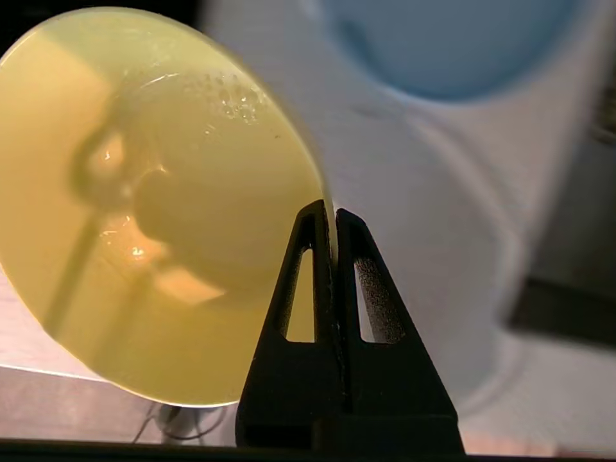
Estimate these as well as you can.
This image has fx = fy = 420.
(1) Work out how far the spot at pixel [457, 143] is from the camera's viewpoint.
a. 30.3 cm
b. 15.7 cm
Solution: a.
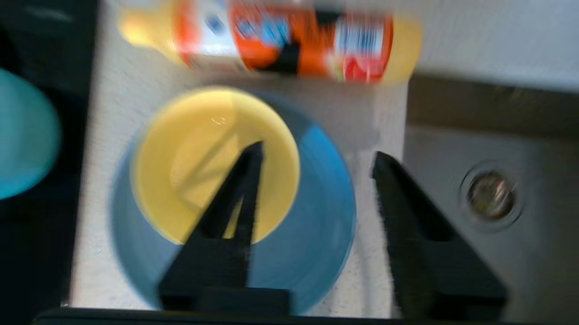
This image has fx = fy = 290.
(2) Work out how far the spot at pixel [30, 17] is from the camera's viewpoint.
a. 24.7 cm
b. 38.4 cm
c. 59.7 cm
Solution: a.
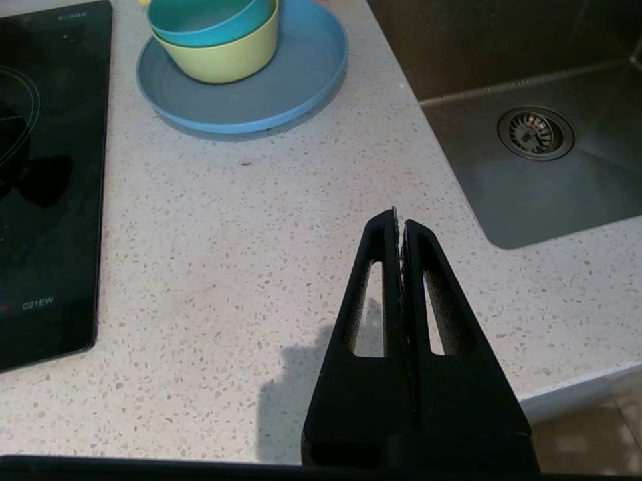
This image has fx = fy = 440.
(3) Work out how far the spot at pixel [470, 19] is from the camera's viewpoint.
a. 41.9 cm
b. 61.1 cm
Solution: b.
